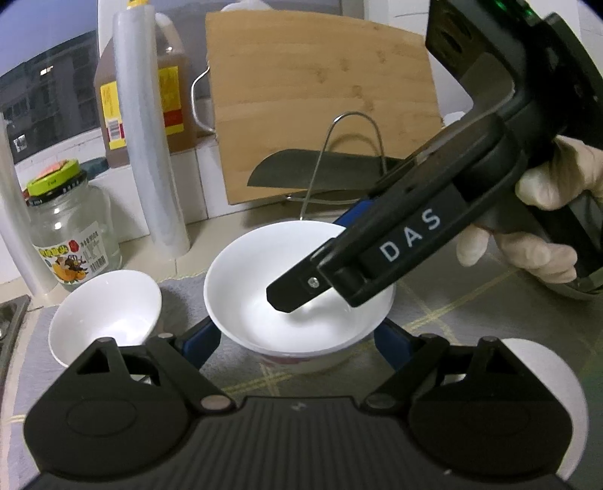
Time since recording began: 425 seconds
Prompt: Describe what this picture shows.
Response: A gripper is at a white bowl on a grey cloth-covered counter, while a gloved hand holds a second black gripper nearby, with more white dishes, a glass jar, a large jug, a wooden board and a dark blade around them.

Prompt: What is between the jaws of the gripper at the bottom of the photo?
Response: A white bowl is between its two dark blue pads.

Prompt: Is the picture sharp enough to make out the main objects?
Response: Yes, the main objects are clear and fairly evenly lit.

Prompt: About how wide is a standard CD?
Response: A standard CD is about 12 centimetres across.

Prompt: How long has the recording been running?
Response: It has been running for 425 seconds.

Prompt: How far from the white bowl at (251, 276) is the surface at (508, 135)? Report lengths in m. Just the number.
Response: 0.164

